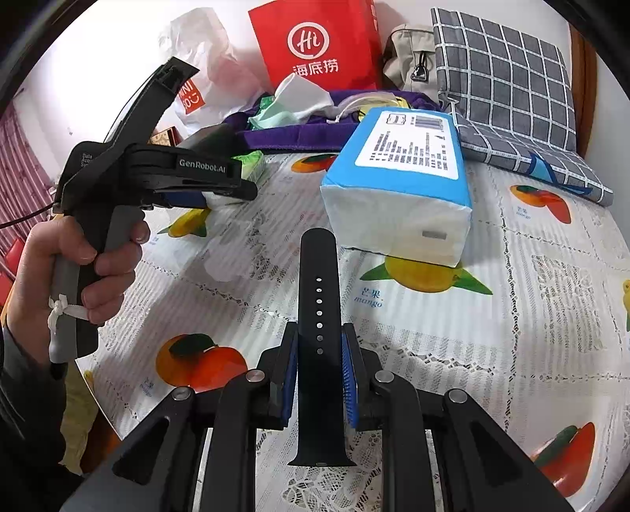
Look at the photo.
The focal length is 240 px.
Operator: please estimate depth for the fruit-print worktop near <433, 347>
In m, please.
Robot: Approx. 0.118 m
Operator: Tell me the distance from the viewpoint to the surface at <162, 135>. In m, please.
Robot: Approx. 0.712 m
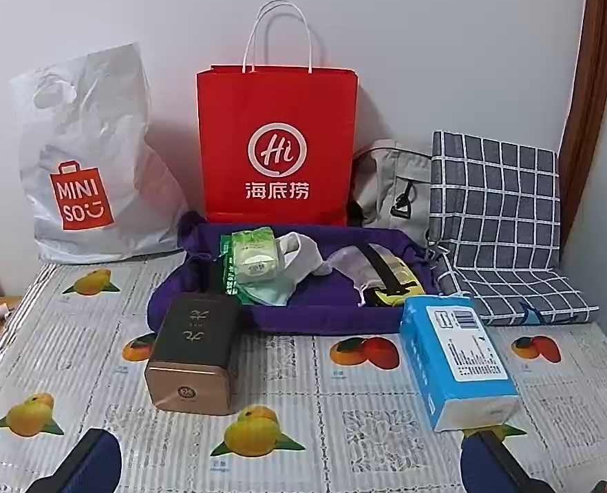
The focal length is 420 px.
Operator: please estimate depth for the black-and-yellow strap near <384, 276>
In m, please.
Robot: Approx. 0.546 m
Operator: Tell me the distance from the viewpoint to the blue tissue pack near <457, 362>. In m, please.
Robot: Approx. 0.397 m
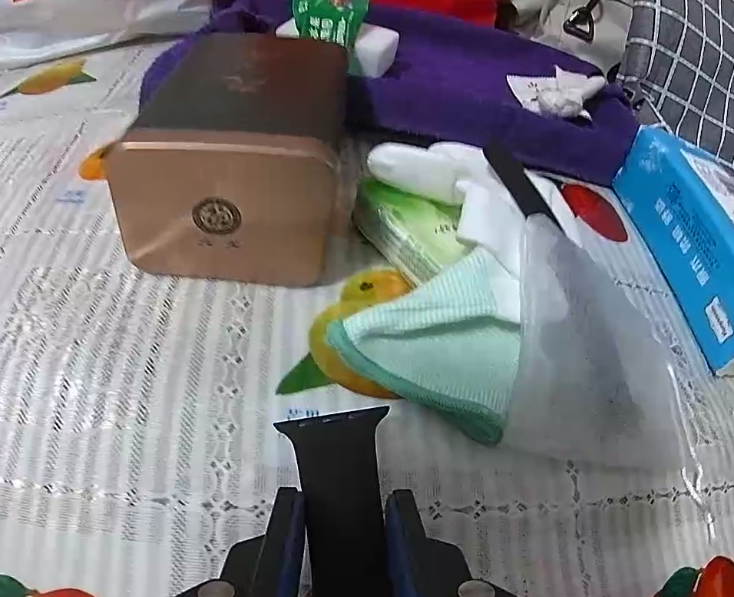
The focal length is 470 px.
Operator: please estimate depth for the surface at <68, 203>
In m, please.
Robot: Approx. 0.201 m
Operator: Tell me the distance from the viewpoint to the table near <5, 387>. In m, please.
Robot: Approx. 0.134 m
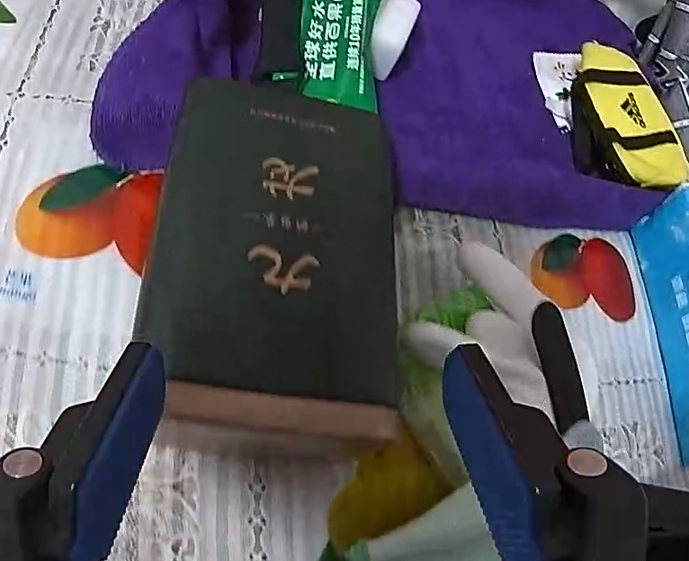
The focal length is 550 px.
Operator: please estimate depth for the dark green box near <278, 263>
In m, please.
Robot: Approx. 0.161 m
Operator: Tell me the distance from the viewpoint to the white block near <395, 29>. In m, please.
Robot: Approx. 0.273 m
